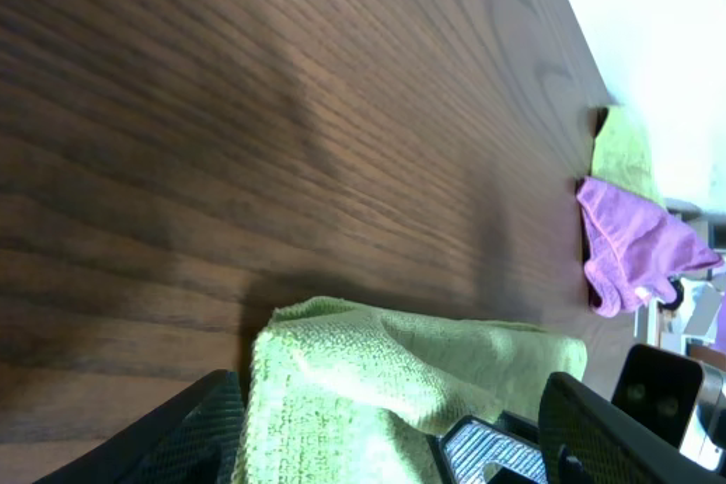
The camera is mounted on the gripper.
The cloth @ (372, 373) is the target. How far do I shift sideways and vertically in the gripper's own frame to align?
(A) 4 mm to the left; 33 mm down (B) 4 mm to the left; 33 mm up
(A)

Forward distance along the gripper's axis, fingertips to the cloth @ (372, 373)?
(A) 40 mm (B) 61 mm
(A)

